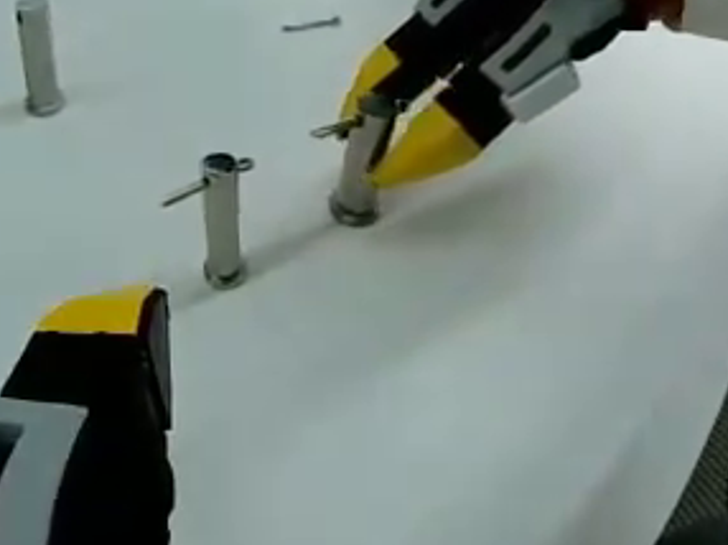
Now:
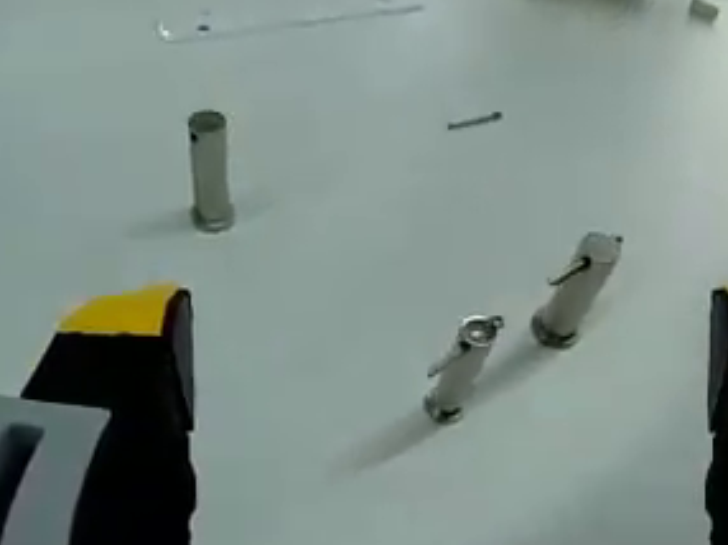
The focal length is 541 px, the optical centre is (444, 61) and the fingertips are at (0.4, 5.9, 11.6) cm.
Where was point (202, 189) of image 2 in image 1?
[33, 78]
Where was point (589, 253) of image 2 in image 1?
[364, 112]
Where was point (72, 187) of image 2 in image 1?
out of view
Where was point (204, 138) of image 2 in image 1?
[29, 20]
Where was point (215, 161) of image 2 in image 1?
[42, 46]
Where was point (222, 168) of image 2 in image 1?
[50, 53]
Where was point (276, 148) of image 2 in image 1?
[115, 49]
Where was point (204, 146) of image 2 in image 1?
[30, 29]
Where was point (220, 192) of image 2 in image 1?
[49, 77]
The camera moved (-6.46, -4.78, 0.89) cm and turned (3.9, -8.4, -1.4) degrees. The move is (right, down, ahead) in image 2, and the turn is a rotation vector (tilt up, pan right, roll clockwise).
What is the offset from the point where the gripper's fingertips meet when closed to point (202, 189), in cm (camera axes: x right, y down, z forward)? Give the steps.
Same point in image 1: (33, 78)
Lens distortion: too large to triangulate
Depth by eye ≈ 25.3 cm
Right of the camera ≈ -12.4 cm
Down from the camera ≈ 6.6 cm
Offset = (right, down, depth) − fingertips = (-12.4, 6.6, 25.3) − (0.4, 5.9, 11.6) = (-12.8, 0.7, 13.7) cm
Between the fingers? no
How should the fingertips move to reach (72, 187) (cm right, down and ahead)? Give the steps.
Same point in image 1: out of view, so can't triangulate
Depth by eye ≈ 25.5 cm
Right of the camera ≈ -21.7 cm
Down from the camera ≈ 7.3 cm
Offset = (right, down, depth) − fingertips = (-21.7, 7.3, 25.5) − (0.4, 5.9, 11.6) = (-22.1, 1.4, 13.9) cm
Between the fingers? no
